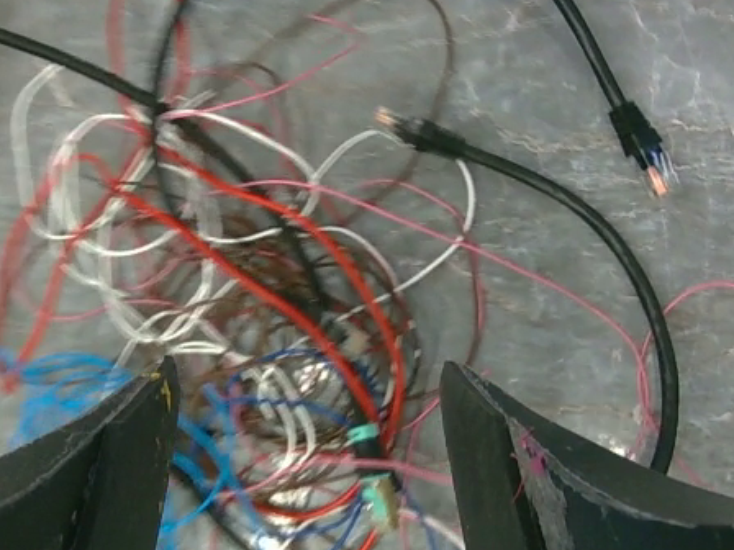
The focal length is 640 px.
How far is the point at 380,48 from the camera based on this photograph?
0.323 m

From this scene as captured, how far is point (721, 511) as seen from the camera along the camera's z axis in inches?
2.70

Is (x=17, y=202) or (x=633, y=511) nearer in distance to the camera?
(x=633, y=511)

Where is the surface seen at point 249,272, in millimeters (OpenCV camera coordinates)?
(-58, -1, 314)

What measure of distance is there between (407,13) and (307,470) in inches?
8.98

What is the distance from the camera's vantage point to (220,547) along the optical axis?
303 millimetres

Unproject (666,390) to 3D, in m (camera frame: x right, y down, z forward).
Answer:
(0.119, 0.046, 0.262)

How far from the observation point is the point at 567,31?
0.301 metres

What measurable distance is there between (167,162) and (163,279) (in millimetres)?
62

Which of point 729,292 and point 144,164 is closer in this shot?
point 729,292

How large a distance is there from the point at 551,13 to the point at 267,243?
171mm

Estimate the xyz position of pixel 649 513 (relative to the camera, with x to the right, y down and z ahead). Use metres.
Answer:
(0.029, 0.025, 0.067)

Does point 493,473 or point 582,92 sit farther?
point 582,92

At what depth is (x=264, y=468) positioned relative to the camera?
0.302m

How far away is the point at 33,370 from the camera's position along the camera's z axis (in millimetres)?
345

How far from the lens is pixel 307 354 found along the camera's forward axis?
0.981ft

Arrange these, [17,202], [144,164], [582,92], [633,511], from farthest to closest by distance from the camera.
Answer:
1. [17,202]
2. [144,164]
3. [582,92]
4. [633,511]

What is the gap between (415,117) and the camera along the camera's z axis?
1.022 ft

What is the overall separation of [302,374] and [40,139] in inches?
8.65

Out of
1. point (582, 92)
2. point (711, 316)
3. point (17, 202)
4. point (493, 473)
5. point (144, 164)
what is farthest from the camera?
point (17, 202)

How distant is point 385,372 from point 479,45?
161 millimetres

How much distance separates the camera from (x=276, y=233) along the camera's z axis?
31.5cm

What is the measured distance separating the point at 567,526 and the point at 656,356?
21.5 centimetres
